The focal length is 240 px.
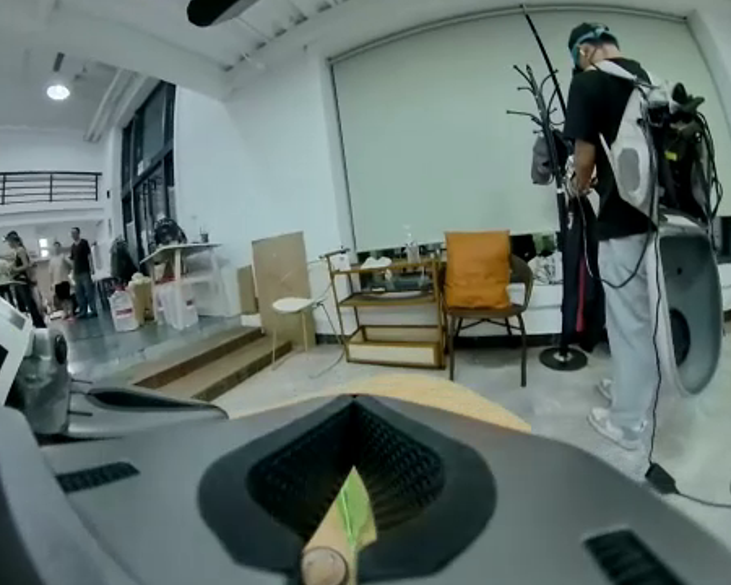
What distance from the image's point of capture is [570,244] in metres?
1.100

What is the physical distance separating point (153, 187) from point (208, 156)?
239.3 cm

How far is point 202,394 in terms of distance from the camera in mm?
1292

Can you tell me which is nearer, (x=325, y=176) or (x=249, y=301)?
(x=325, y=176)

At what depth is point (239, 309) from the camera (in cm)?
241.8

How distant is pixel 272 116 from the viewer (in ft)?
6.189

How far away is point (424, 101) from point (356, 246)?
130.7cm

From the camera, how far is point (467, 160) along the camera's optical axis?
5.209ft

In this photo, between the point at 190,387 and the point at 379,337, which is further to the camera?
the point at 379,337

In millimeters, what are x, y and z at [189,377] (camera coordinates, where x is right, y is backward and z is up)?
(-1206, -1447, -611)

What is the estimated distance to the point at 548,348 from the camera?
1431 millimetres

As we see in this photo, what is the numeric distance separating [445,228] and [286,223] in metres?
1.336

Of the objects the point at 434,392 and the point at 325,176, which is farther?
the point at 325,176

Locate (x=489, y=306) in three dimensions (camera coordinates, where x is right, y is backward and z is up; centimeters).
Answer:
(69.3, -130.8, -8.3)

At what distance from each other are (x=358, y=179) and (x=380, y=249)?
623 mm

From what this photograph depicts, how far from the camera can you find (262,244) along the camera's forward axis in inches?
85.72

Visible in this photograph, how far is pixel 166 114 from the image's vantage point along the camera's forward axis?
2.920m

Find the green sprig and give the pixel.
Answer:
[353,514]
